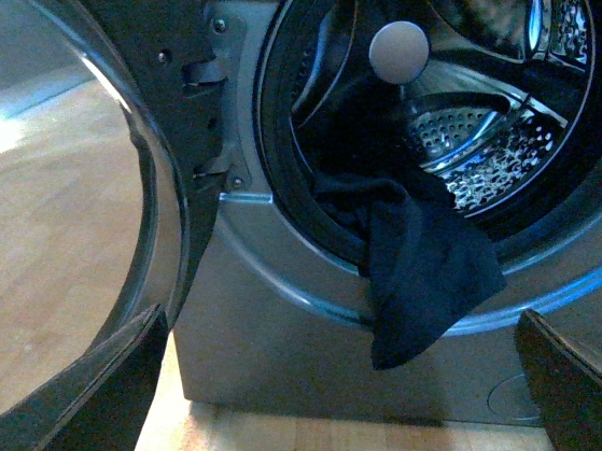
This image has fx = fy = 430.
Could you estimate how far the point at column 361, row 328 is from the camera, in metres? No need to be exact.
It's about 0.52 metres away.

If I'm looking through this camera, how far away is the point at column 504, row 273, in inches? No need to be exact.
I'd estimate 19 inches.

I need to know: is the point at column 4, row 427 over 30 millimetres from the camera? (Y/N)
Y

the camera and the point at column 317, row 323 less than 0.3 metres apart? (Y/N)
N

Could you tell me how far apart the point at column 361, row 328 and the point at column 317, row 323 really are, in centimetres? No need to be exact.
My estimate is 5 centimetres.

